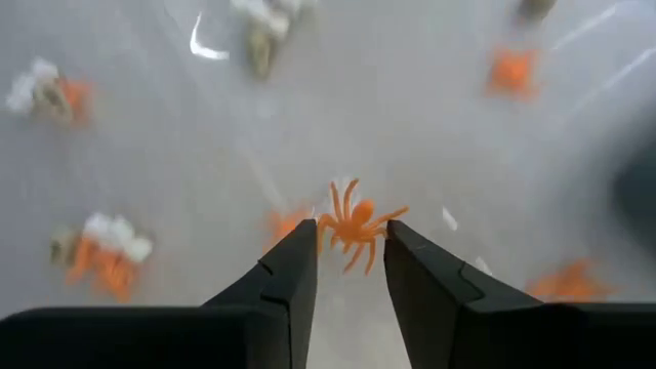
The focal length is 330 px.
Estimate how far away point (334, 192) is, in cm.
18.1
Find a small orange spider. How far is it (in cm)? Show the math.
Position in the image: (510, 71)
Edge pixels: (512, 51), (512, 93)
Size in pixels = 93 - 51 = 42 px
True size ≈ 2.3 cm
Distance = focal length · true size / size in pixels = 330 · 2.3 / 42 = 18.1 cm
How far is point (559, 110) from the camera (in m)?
0.172
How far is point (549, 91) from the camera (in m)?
0.173
